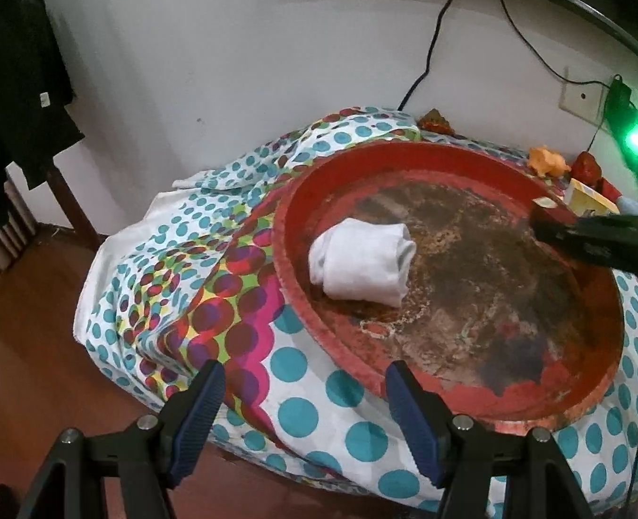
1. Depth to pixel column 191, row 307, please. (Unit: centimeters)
21.5 centimeters
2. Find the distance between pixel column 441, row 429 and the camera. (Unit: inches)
2.6 inches
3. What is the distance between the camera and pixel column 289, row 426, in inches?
5.9 inches
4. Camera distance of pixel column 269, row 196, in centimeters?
31.0 centimeters
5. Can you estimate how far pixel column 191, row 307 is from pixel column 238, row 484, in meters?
0.697 meters
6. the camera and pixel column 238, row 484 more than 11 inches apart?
yes
